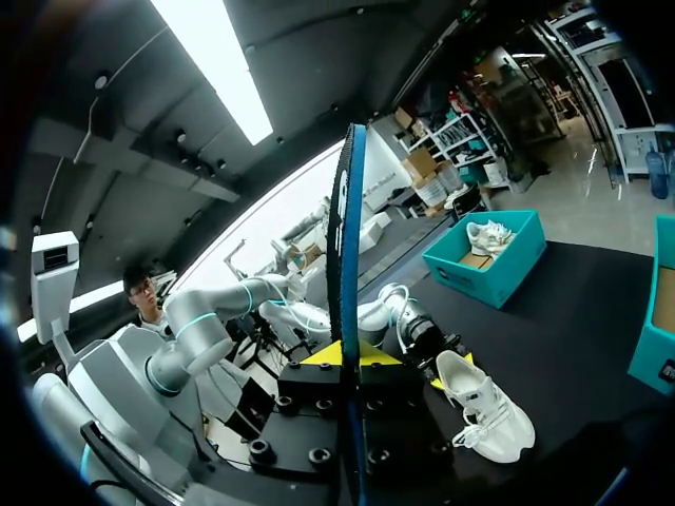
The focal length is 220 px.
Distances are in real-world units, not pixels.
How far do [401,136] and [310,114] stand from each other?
86.81 inches

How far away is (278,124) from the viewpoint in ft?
11.839

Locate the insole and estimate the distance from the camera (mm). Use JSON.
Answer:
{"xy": [345, 265], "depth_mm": 92}

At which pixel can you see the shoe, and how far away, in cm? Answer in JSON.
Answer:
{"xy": [480, 405], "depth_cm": 26.2}

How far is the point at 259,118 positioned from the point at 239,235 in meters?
3.373

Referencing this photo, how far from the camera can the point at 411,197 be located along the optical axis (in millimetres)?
3464

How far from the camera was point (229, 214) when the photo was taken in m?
4.445

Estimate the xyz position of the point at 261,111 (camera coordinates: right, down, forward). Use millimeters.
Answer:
(-849, -1386, 1602)

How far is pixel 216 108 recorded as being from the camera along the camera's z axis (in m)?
1.991

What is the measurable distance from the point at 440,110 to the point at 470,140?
2.247 feet

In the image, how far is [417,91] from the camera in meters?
3.555

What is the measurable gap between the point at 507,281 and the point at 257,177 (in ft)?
16.601

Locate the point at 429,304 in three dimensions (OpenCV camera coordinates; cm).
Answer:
(28.7, 16.5, 77.4)

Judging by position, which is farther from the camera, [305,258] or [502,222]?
[305,258]

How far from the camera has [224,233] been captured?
4.418 metres

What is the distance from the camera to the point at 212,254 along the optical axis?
4.431 m

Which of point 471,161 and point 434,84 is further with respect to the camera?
point 471,161

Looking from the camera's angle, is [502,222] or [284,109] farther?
[284,109]

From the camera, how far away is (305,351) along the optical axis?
6.316 feet
